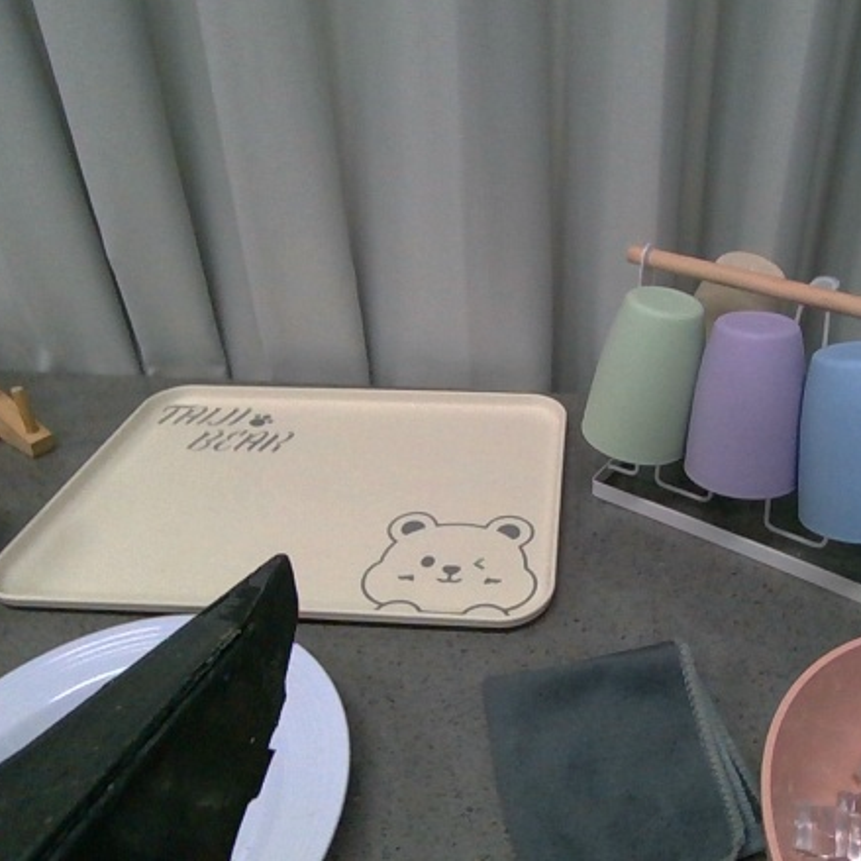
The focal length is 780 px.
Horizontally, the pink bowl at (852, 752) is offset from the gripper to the right.
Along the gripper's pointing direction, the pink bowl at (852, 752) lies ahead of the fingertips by 16 cm.
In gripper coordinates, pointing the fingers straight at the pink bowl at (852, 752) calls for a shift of 14 cm right and 26 cm down.
